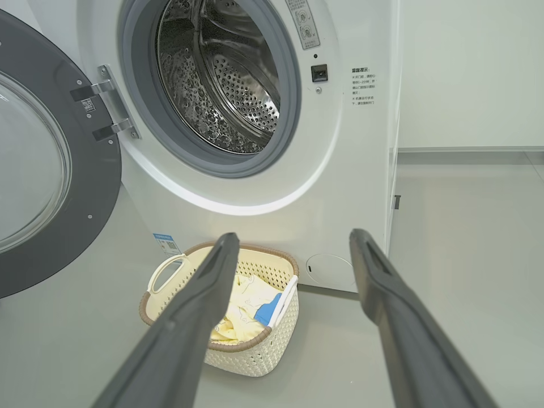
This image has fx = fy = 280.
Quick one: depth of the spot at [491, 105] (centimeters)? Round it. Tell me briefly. The depth of the spot at [491, 105] is 82 centimeters.
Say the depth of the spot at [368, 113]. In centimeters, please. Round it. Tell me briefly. The spot at [368, 113] appears at a camera distance of 37 centimeters.
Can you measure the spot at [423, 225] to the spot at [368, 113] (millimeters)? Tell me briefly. Going straight from the spot at [423, 225] to the spot at [368, 113] covers 529 millimeters.
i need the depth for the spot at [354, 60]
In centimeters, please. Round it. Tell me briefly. The spot at [354, 60] appears at a camera distance of 34 centimeters.
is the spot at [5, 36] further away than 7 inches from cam Yes.
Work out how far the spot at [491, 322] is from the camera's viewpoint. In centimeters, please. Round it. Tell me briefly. The camera sees the spot at [491, 322] at a depth of 50 centimeters.
